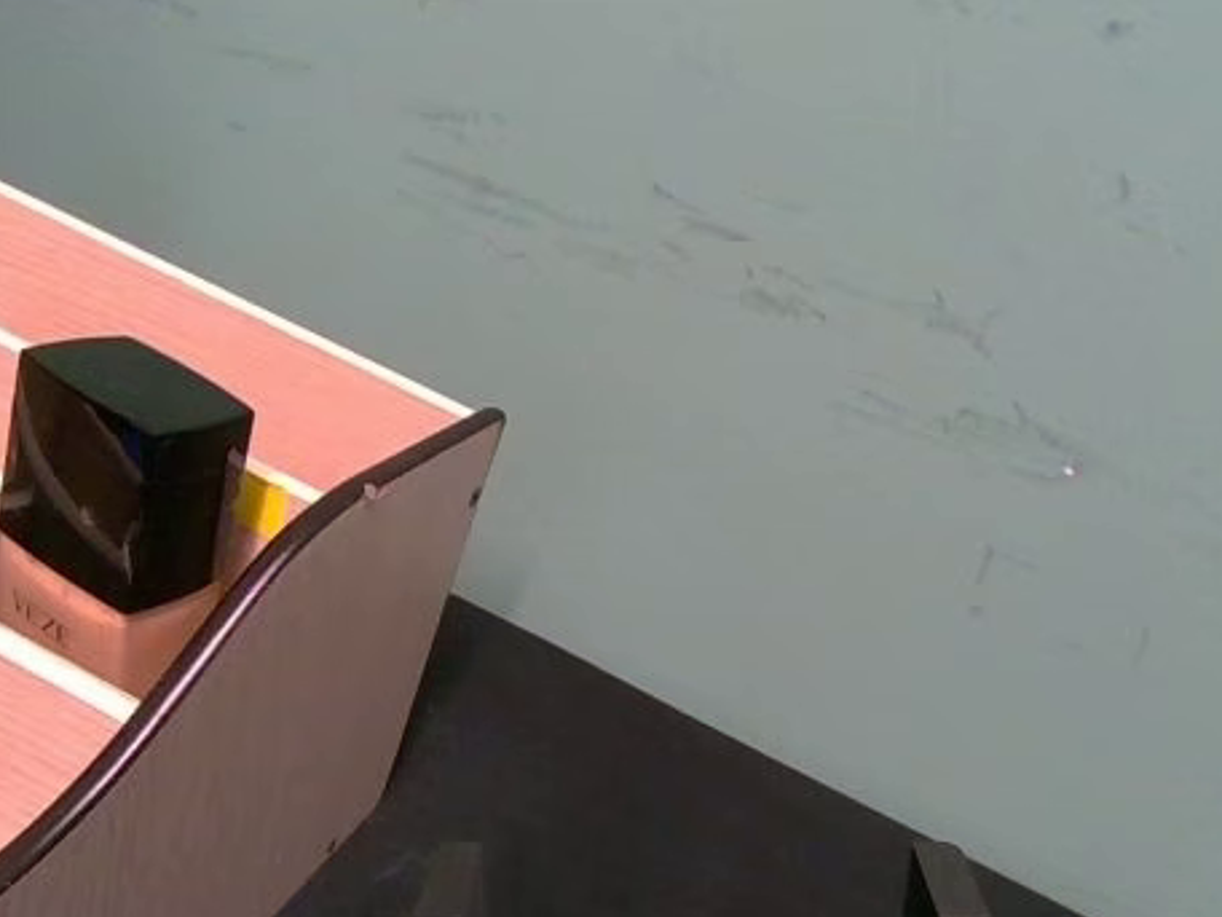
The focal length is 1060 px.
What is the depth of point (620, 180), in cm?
38.0
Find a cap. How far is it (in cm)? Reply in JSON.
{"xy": [127, 449], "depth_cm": 18.9}
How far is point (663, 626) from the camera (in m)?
0.437
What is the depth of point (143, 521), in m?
0.195
